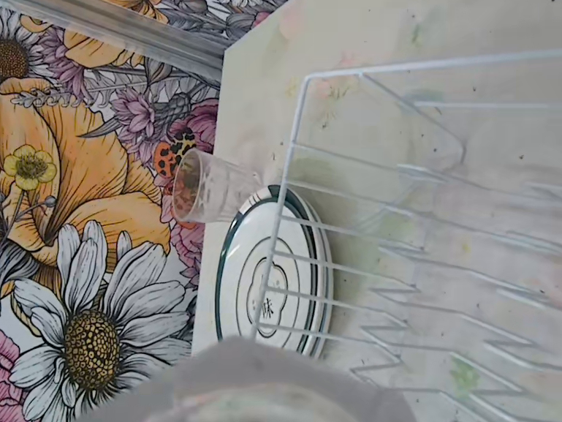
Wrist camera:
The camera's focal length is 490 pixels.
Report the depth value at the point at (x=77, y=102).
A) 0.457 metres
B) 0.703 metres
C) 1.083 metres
B
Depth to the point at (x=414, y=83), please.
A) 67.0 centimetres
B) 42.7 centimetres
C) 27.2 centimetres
B
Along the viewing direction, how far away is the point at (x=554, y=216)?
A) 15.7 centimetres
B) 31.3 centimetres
B
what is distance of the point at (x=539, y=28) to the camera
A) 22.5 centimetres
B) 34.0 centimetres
B
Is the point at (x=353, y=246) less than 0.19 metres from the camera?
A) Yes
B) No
B
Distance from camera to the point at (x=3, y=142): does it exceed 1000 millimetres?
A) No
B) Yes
A
